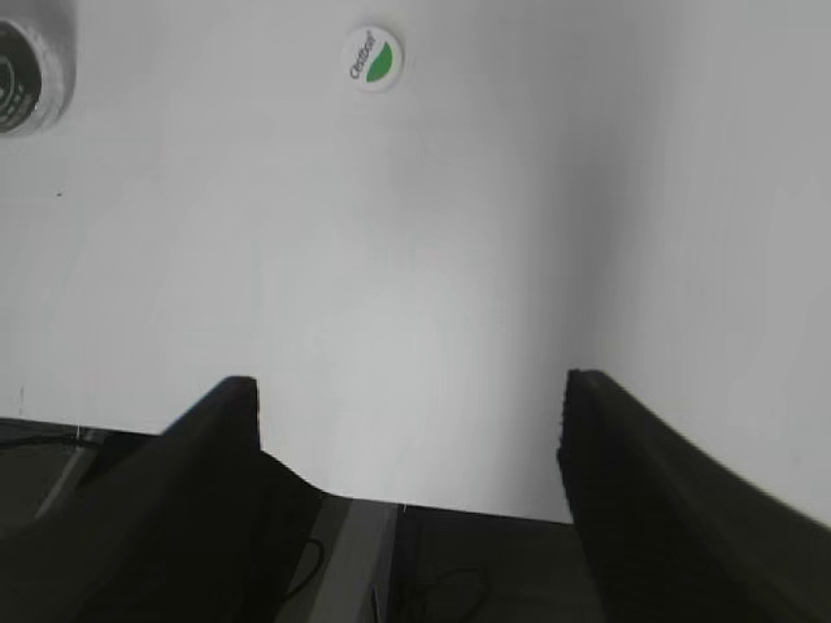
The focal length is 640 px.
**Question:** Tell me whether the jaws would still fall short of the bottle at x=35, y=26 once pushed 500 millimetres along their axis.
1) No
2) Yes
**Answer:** 1) No

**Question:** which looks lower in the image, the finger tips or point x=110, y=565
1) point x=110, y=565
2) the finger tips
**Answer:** 1) point x=110, y=565

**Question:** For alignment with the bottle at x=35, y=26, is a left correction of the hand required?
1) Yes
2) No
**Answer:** 1) Yes

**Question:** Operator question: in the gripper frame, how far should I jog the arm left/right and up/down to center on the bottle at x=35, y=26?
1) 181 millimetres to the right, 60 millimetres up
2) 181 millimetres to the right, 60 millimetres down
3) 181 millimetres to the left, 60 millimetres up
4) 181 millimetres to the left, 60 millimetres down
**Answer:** 3) 181 millimetres to the left, 60 millimetres up

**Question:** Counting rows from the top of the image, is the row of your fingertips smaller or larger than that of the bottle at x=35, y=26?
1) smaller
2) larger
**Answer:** 2) larger

